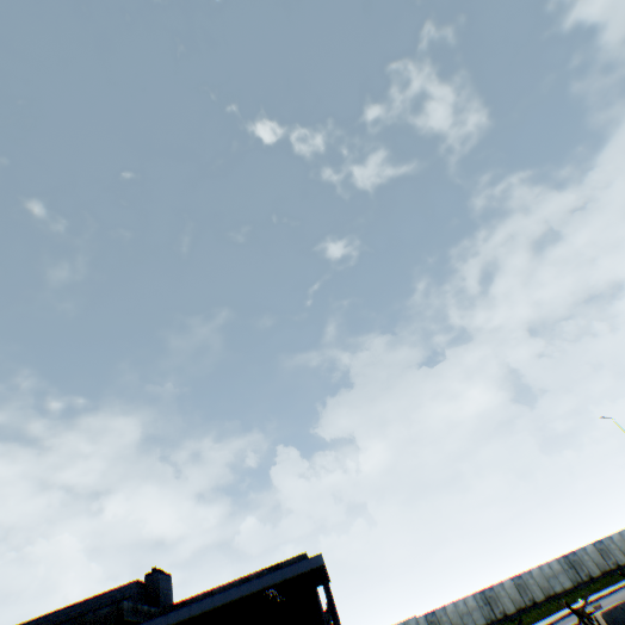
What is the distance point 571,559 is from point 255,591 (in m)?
48.9

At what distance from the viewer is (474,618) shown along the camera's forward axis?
44278 millimetres

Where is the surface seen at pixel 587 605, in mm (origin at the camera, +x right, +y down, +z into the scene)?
(21945, 23519, 32600)

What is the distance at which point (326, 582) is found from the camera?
16842 millimetres

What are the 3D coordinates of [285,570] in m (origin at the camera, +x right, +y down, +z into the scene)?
(-1.18, 10.32, 15.60)

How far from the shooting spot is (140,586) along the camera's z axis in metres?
19.9

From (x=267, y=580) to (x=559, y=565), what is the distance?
156 ft

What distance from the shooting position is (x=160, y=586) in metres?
20.7

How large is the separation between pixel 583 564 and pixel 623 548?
17.6 ft

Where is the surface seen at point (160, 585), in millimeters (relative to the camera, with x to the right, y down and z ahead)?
(-8351, 14673, 20716)

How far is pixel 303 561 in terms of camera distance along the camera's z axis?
15772 millimetres

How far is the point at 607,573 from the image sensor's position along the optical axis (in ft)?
151

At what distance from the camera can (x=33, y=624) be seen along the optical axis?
61.6 feet

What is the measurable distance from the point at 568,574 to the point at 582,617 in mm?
32152

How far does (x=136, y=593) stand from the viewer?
63.5 ft

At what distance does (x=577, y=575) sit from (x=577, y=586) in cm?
110

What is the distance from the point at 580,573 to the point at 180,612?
50900 millimetres

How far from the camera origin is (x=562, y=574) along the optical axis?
46331 millimetres
